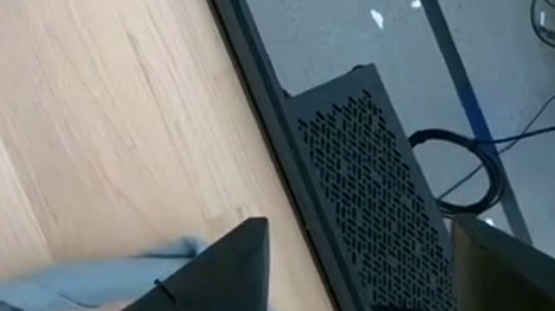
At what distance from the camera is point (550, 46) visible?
1.986 m

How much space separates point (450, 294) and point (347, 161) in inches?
10.48

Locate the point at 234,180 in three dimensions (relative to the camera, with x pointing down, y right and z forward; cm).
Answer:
(1.7, -3.0, 39.1)

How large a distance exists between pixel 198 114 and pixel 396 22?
4.568 ft

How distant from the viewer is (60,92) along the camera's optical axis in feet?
1.138

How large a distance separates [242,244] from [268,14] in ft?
4.633

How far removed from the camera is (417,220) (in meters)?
0.820

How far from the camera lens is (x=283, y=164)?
404mm

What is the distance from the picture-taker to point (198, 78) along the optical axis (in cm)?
39.0

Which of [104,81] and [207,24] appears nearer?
[104,81]

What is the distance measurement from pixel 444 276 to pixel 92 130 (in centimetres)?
63.4

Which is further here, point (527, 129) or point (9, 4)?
point (527, 129)

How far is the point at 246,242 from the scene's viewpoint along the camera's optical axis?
92 mm

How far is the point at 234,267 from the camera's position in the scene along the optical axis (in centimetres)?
8.1

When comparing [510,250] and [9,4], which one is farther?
[9,4]

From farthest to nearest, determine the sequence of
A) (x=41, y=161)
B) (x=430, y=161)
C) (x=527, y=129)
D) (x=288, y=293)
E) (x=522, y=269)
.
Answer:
(x=527, y=129), (x=430, y=161), (x=288, y=293), (x=41, y=161), (x=522, y=269)

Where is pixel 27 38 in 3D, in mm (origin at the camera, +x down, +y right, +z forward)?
(-73, -154, 343)

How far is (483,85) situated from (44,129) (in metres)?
1.681

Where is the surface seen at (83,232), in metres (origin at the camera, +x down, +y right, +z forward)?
(0.047, -0.118, 0.342)

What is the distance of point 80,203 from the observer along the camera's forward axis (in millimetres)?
343

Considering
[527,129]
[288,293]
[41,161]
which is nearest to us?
[41,161]

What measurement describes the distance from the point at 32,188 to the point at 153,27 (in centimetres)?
13.2

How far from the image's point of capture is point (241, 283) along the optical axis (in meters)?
0.079
